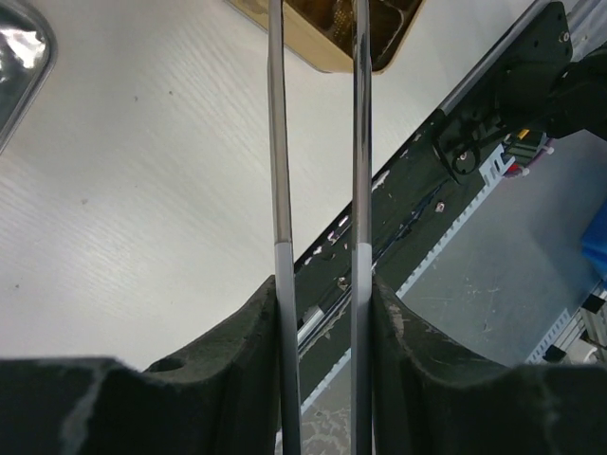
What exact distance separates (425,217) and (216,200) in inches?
8.38

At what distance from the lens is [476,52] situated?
0.37 metres

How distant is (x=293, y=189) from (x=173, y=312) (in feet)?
0.43

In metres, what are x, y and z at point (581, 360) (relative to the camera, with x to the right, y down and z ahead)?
(0.499, 0.239, 0.697)

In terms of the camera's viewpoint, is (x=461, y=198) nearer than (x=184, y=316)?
No

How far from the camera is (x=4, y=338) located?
0.862 ft

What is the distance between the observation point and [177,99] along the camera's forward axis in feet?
0.86

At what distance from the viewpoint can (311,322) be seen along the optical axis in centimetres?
37.9

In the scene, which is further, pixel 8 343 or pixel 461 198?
pixel 461 198

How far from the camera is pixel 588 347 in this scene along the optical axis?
0.70m

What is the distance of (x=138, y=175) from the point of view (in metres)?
0.27

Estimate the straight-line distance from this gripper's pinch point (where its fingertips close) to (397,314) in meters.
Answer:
0.05

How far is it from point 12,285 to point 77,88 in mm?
124

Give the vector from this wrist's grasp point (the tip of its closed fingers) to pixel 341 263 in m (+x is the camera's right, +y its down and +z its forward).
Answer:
(0.027, 0.013, 0.225)

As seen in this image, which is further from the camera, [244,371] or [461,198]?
[461,198]

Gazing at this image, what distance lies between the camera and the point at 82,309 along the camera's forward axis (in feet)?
0.92

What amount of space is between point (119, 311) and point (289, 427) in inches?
8.51

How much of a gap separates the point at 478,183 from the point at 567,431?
0.44m

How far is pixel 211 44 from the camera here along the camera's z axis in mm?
261

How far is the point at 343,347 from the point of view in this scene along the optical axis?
0.41 metres

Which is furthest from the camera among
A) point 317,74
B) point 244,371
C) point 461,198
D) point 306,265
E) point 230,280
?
point 461,198

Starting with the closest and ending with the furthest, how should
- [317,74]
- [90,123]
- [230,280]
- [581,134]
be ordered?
[90,123], [317,74], [230,280], [581,134]

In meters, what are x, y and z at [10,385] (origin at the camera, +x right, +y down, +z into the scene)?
(-0.024, 0.013, 0.034)

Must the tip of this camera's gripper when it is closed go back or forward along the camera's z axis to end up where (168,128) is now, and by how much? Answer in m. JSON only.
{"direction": "forward", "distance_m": 0.117}

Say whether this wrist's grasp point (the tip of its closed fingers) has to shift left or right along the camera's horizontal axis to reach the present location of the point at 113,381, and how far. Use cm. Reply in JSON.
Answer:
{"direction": "left", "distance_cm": 2.4}

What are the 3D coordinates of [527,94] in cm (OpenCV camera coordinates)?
(20.0, -11.9, 35.2)

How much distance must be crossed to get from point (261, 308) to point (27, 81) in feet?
0.66
